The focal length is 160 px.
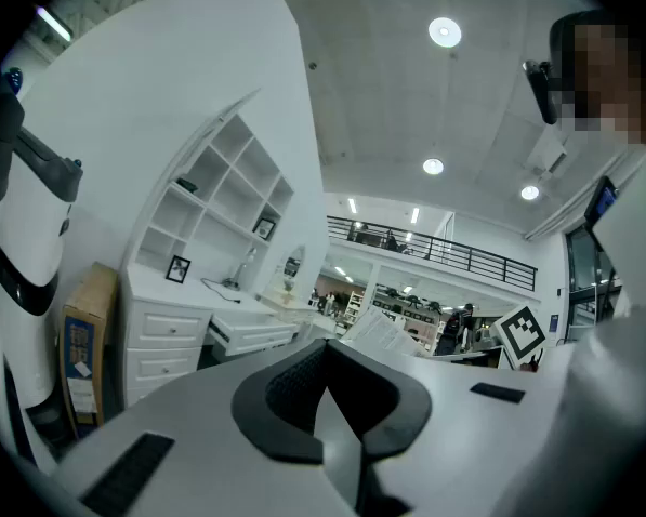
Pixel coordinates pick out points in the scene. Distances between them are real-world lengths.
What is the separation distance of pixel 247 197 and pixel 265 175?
0.27 meters

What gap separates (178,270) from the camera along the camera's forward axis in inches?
30.89

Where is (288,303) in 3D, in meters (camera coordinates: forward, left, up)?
(1.789, 0.391, -0.508)

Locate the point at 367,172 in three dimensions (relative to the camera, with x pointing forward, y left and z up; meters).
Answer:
(5.001, -1.479, 2.884)

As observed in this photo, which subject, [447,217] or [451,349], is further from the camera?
[447,217]

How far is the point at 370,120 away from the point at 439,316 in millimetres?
5613

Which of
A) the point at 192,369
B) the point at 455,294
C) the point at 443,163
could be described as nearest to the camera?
the point at 192,369

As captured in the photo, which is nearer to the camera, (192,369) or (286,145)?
(192,369)

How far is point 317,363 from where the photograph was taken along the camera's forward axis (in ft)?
0.29

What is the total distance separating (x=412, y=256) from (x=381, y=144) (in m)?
3.42

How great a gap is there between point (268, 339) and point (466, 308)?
14.079ft

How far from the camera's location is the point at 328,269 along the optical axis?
564.2cm

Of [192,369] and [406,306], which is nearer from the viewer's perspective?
[192,369]

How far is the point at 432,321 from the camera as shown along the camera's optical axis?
3801mm

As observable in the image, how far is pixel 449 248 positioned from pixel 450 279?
94.7 cm

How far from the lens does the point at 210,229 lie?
1.16 m

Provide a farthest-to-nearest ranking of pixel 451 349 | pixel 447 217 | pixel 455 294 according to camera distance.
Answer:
pixel 447 217 > pixel 455 294 > pixel 451 349

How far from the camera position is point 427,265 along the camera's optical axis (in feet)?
13.16

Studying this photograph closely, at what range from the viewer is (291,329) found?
3.660ft

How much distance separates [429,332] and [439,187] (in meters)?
4.37

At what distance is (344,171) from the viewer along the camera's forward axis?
5269 millimetres

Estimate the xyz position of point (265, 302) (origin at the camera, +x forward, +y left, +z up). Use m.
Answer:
(1.785, 0.656, -0.503)

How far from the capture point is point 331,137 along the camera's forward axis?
4.40 meters
